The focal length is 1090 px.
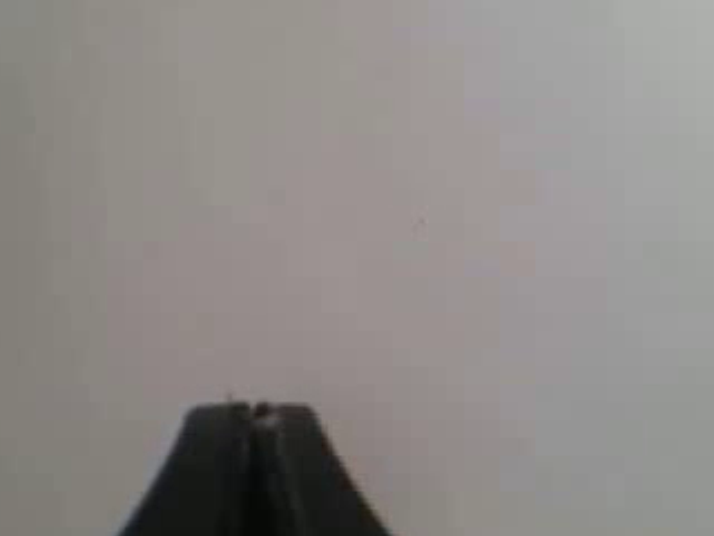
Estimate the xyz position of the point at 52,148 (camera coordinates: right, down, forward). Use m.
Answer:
(-0.093, -0.036, 0.326)

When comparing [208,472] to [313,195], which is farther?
[313,195]

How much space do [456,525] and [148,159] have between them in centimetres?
14.8

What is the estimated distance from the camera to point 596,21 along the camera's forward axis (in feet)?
1.148

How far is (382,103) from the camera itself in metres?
0.340

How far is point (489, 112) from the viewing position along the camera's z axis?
0.345 m

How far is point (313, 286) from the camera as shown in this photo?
340mm

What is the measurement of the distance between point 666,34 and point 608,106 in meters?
0.029

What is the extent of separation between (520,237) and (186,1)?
0.417 feet

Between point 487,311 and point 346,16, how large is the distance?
101mm

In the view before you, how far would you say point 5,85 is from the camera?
323mm

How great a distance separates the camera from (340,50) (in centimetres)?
33.7

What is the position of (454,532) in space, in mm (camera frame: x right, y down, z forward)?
(29, 81, 353)

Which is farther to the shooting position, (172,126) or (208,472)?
(172,126)

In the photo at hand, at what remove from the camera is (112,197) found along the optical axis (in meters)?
0.329

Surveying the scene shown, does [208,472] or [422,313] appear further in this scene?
[422,313]

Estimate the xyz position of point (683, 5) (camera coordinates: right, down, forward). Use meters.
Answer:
(0.102, -0.083, 0.354)

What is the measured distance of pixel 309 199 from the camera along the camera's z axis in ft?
1.108

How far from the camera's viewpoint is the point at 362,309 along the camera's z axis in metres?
0.342

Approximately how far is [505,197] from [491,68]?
0.133 ft
